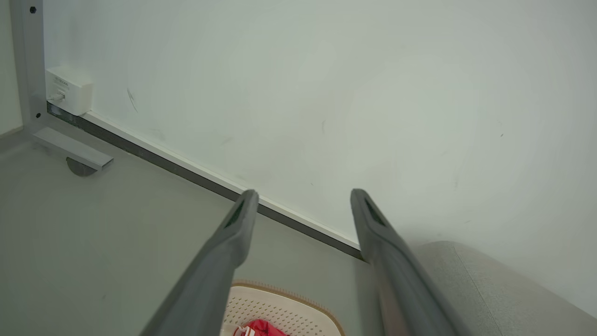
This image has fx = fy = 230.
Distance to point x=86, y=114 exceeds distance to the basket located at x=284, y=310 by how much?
I'd say 131mm.
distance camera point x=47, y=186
Roughly 491mm from the viewpoint.
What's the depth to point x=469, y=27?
Looks like 451mm.
